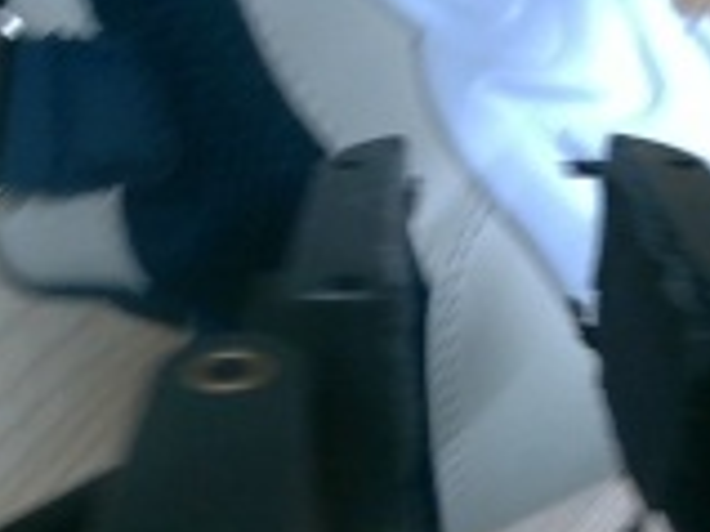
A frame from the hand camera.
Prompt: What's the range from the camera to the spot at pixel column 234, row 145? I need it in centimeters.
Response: I'd say 13 cm.

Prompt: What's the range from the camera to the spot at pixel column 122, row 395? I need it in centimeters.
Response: I'd say 20 cm.

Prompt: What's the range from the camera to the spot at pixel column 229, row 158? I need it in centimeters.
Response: I'd say 13 cm.

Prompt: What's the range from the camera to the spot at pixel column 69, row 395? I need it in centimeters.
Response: I'd say 20 cm.

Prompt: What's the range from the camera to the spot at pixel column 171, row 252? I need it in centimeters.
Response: I'd say 12 cm.

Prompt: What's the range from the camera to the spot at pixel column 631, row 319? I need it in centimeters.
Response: I'd say 9 cm.

